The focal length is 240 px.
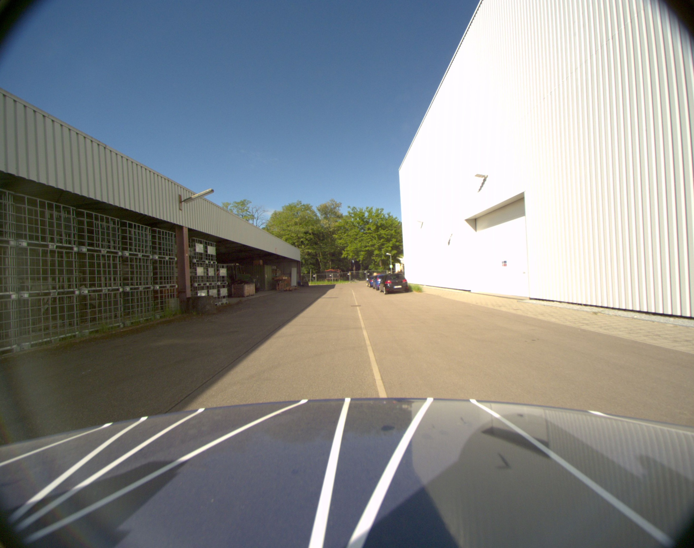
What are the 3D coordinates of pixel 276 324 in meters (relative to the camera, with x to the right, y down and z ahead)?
(-2.47, 1.66, 8.43)

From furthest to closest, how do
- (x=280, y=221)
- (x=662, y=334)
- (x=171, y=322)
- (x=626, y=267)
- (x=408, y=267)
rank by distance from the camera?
(x=280, y=221), (x=408, y=267), (x=171, y=322), (x=626, y=267), (x=662, y=334)

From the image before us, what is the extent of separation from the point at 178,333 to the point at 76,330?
2291mm

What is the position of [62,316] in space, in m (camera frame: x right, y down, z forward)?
(-7.56, 1.05, 6.44)

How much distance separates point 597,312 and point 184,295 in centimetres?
1483

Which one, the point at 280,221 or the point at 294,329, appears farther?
the point at 280,221

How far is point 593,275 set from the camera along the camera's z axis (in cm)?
706

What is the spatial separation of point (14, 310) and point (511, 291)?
17.0 metres

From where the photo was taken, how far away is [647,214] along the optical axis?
5749 millimetres

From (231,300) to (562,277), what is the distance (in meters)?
18.3

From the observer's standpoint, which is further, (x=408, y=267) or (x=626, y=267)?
(x=408, y=267)

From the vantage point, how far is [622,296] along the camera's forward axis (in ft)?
20.8

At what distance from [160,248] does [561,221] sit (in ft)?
47.6

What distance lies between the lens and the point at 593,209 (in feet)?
22.9

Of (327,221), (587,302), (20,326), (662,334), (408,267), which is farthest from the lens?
(327,221)

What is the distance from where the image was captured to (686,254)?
512 cm

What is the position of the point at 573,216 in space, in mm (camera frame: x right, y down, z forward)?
(7027, -1870, 7590)

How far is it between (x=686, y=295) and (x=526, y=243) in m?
5.74

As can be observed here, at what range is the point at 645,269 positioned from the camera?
5.83 m

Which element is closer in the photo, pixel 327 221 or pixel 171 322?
pixel 171 322

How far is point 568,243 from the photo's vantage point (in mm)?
7852

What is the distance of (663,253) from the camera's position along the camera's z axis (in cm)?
549

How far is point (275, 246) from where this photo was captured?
24.1 metres
